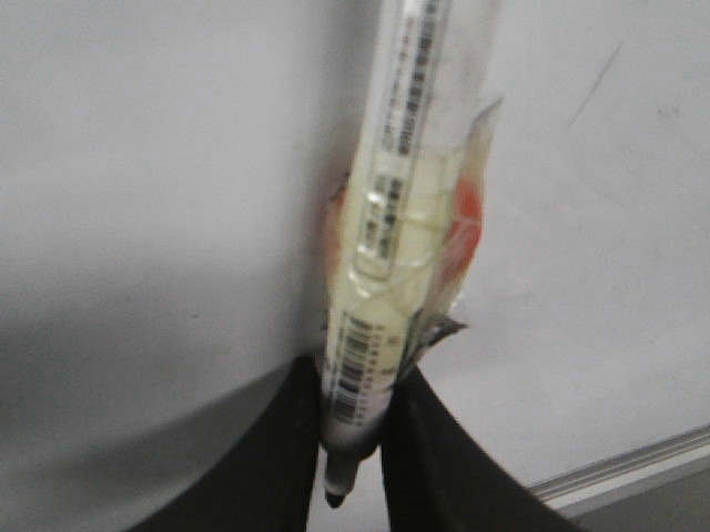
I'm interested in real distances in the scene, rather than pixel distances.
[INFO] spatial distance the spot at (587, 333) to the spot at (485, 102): 0.08 m
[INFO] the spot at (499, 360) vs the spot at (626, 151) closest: the spot at (626, 151)
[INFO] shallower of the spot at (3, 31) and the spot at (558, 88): the spot at (3, 31)
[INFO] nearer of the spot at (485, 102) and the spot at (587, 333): the spot at (485, 102)
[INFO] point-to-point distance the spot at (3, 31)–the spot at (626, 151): 0.12 m
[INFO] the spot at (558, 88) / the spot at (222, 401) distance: 0.10 m
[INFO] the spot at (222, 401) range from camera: 0.12 m
